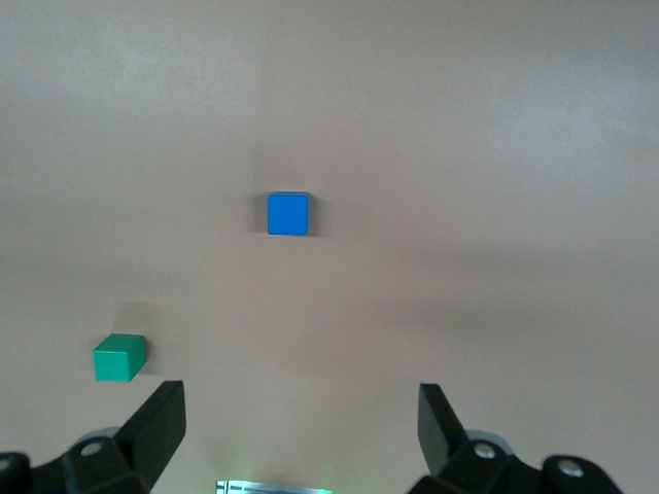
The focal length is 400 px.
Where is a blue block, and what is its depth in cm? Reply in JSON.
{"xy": [286, 206], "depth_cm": 49.4}
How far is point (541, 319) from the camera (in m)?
0.59
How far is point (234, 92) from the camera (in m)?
0.50
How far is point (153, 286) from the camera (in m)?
0.57
